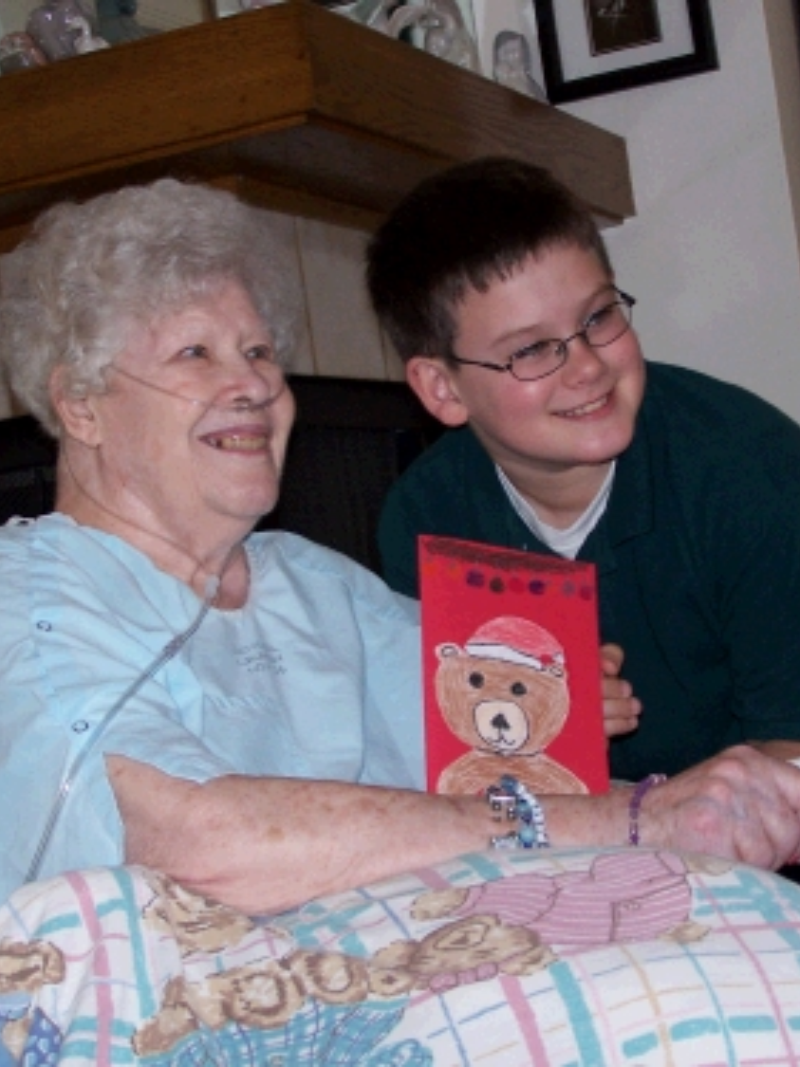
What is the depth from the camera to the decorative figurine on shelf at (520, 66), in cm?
227.5
